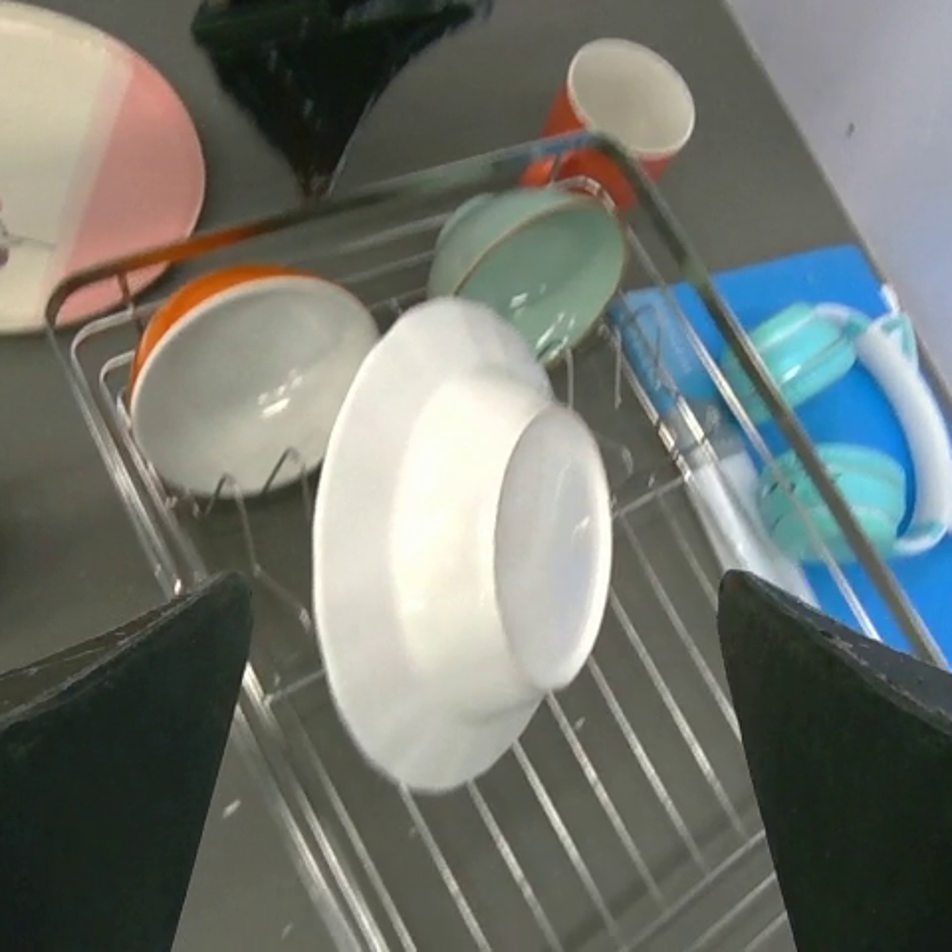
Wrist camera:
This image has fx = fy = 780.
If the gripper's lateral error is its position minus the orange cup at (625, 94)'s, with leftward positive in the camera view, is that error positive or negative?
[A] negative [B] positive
[B] positive
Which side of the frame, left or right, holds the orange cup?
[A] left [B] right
[B] right
